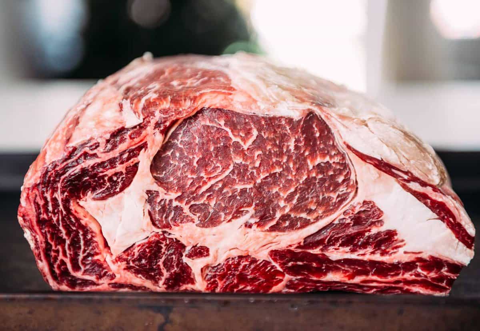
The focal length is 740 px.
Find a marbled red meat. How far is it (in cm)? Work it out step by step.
Location: (240, 188)
Edges: (28, 172), (461, 208)
Size in the image = sqrt((461 - 28)**2 + (208 - 172)**2) = 434 px
Actual size ~ 26.0 cm
Distance from the camera = focal length * actual size / size in the image = 740 * 26.0 / 434 = 44.3 cm
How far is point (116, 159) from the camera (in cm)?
43.6
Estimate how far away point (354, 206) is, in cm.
43.7
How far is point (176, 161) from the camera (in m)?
0.439
